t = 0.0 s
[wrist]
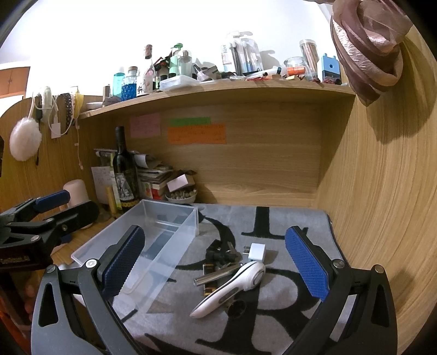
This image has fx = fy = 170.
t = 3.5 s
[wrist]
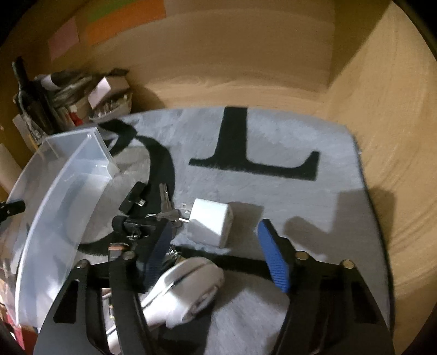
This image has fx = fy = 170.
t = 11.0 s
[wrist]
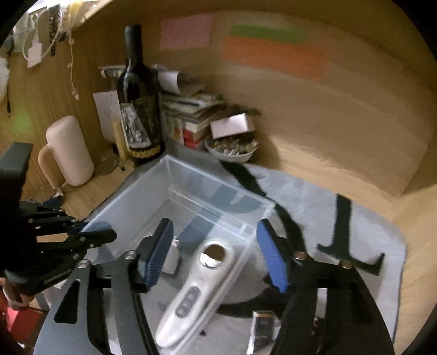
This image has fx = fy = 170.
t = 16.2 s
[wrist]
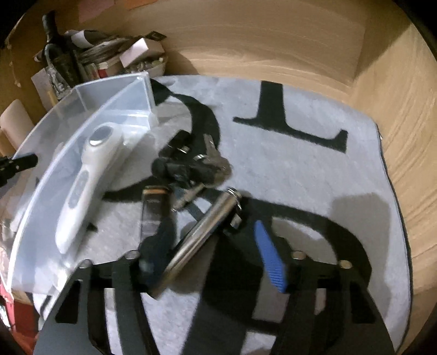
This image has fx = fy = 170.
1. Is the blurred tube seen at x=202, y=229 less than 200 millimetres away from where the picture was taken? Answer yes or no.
Yes
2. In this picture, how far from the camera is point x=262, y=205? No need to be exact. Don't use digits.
One hundred forty-one millimetres
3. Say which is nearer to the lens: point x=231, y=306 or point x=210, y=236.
Point x=231, y=306
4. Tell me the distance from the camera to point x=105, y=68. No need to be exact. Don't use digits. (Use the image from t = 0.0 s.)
Five hundred sixty-two millimetres
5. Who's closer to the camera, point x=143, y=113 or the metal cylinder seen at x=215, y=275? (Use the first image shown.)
The metal cylinder seen at x=215, y=275
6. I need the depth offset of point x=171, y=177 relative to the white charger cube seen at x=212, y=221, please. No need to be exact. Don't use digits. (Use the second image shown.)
Seventy-four millimetres
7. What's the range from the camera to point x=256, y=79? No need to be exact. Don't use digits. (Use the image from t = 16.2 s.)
Three hundred fifteen millimetres
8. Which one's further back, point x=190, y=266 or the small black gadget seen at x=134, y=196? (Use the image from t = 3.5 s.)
The small black gadget seen at x=134, y=196
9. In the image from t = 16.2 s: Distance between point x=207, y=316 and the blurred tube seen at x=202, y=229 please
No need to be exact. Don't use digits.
Sixty-six millimetres
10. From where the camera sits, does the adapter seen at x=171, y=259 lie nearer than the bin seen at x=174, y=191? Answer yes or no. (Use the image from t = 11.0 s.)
Yes
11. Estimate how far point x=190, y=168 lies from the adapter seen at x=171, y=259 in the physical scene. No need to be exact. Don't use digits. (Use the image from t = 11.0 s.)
One hundred nineteen millimetres
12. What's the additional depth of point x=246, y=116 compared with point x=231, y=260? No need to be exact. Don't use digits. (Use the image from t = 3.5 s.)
One hundred twenty-six millimetres
